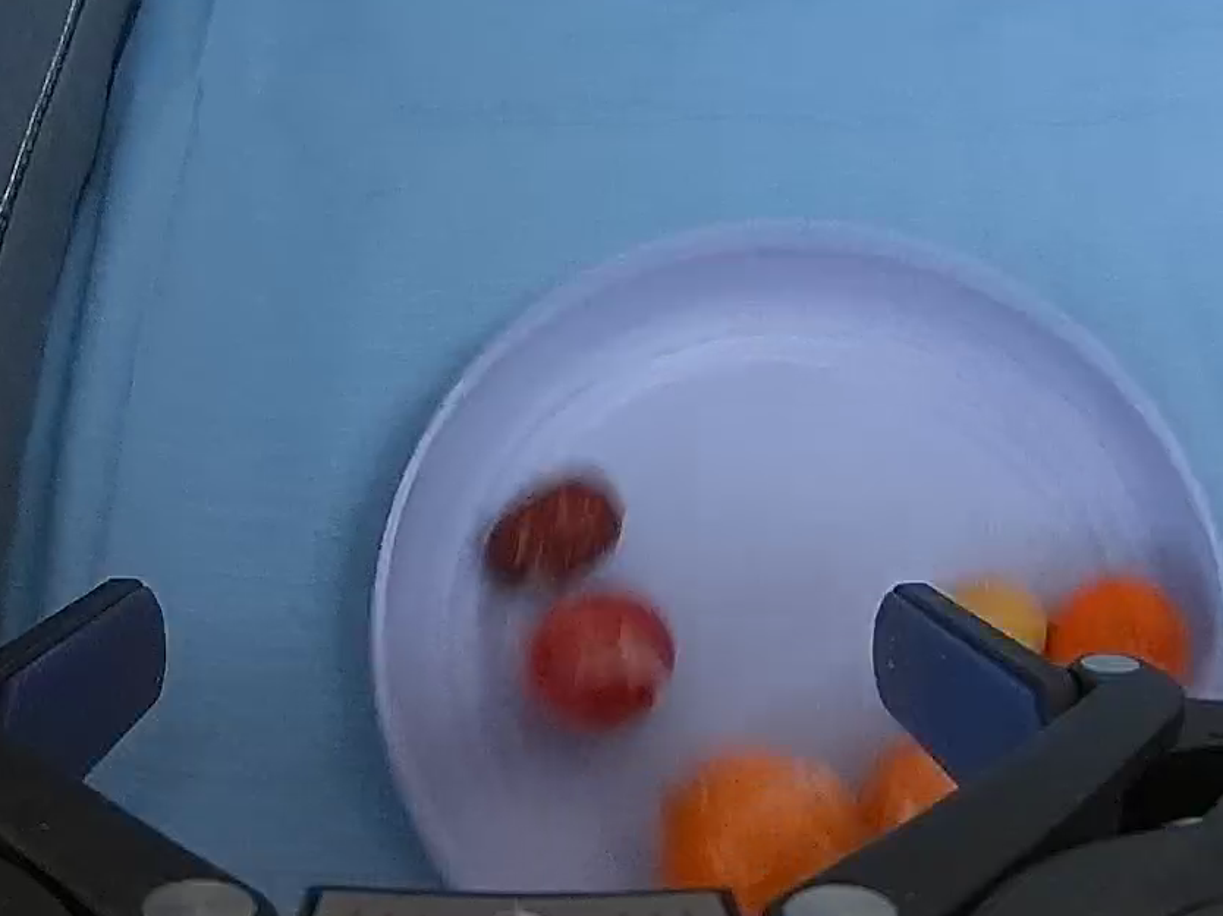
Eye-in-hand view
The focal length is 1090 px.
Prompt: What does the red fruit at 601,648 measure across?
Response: 31 millimetres

